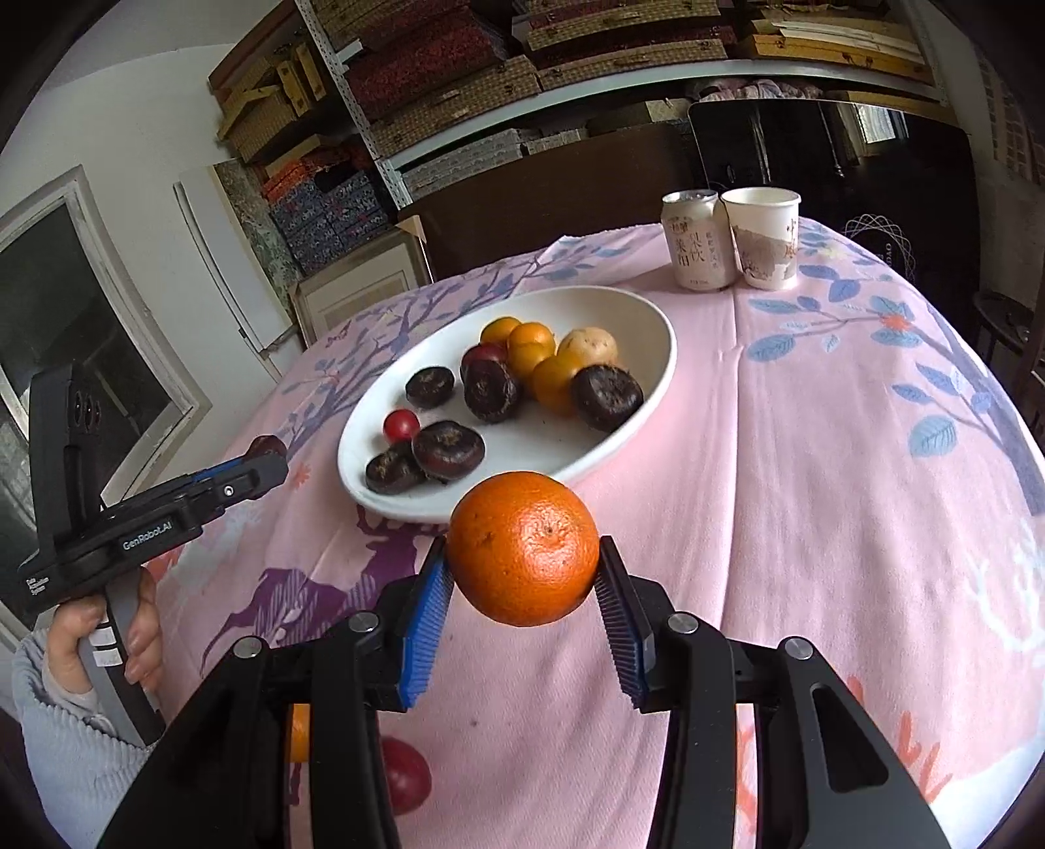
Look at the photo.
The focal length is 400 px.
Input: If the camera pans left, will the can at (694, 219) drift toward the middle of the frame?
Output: No
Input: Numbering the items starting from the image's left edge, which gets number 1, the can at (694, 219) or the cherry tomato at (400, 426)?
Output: The cherry tomato
